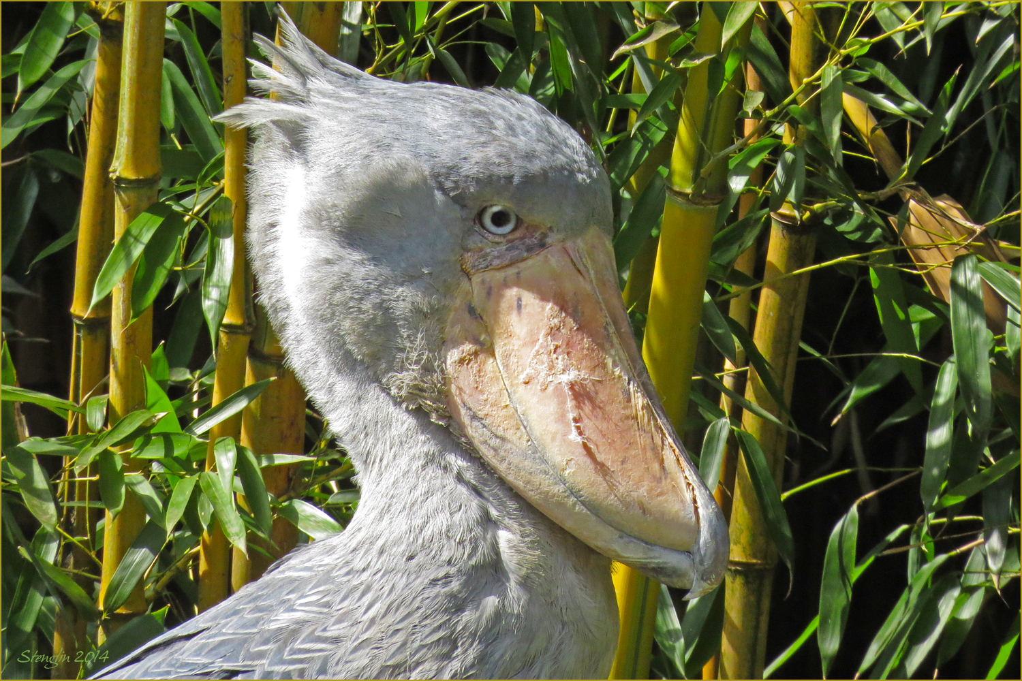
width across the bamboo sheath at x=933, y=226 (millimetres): 57
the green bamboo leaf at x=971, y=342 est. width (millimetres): 24
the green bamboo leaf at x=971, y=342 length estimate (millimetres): 143
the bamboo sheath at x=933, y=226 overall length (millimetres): 287
